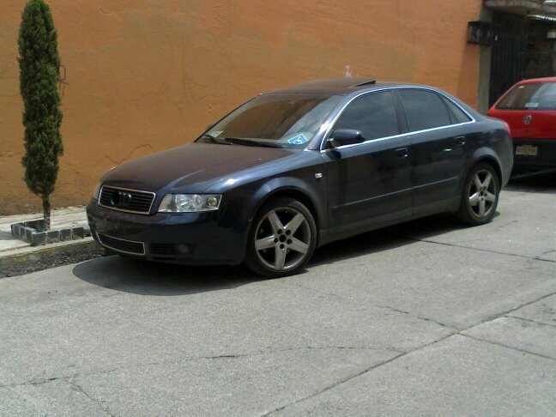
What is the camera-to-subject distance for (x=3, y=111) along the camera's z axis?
337 inches

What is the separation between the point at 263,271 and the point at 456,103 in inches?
129

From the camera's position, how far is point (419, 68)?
46.2 ft

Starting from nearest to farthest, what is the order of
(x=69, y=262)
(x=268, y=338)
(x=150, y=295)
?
(x=268, y=338)
(x=150, y=295)
(x=69, y=262)

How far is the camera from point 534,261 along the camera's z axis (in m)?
6.82

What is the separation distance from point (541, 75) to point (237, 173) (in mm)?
13928

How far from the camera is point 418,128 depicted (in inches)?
297

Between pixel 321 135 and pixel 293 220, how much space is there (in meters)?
0.90

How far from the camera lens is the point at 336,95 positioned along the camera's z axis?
7.15 m

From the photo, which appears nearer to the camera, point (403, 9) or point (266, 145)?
point (266, 145)

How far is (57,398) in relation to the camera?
4098 mm

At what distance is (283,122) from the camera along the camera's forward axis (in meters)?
7.07

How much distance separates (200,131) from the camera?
10.4 m

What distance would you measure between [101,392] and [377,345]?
1747mm

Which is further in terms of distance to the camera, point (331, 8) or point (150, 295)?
point (331, 8)

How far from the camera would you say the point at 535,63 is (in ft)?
58.5

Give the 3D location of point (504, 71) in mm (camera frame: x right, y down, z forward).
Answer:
(4970, -2997, 16359)

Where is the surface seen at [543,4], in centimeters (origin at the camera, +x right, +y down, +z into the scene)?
(570, -437, 1603)

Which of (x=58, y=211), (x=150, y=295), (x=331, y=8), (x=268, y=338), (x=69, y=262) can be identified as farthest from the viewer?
(x=331, y=8)

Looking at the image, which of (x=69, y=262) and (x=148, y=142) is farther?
(x=148, y=142)

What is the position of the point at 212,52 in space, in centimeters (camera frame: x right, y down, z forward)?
(-92, -217, 1042)

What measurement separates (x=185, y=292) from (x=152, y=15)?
16.4ft

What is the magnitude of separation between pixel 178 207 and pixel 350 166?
5.70 feet
